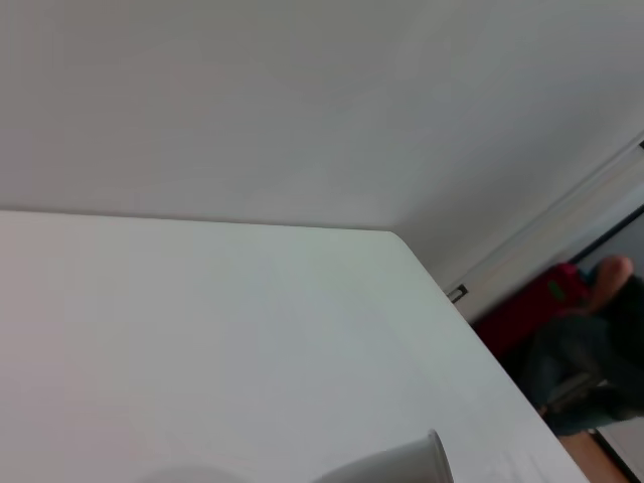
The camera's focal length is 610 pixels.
* **the spot at pixel <113, 445> z distance from camera:** 363mm.
* **the spot at pixel <253, 291> z distance from camera:** 571mm.
* **camera-to-spot at pixel <56, 461> distance:** 334mm.
* **distance to the spot at pixel <507, 163> minus distance to the spot at pixel <157, 311>:** 488mm.
* **direct distance the spot at pixel <478, 292>–the spot at pixel <253, 291>:** 1117mm.
* **nearer to lens (the spot at pixel <478, 292> / the spot at pixel <180, 400>):** The spot at pixel <180, 400>.
